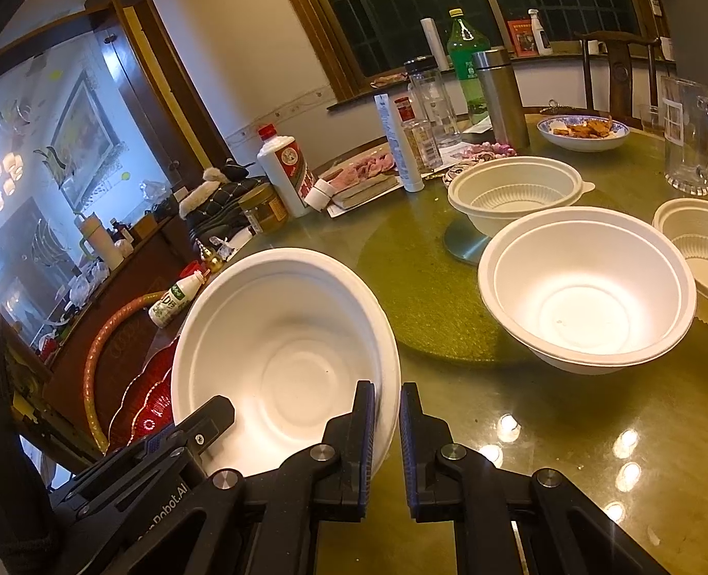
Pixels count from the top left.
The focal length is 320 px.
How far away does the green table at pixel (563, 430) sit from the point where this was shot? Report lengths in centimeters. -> Approximately 16.8 centimeters.
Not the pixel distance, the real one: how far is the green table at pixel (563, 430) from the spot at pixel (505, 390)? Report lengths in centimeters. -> I'd say 5.8 centimeters.
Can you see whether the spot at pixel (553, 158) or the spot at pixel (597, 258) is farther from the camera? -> Probably the spot at pixel (553, 158).
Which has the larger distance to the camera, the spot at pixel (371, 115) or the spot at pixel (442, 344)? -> The spot at pixel (371, 115) is the more distant one.
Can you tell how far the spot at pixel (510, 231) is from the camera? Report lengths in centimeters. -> Approximately 21.6 centimeters.
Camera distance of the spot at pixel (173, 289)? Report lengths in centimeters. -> About 57.9 centimeters.
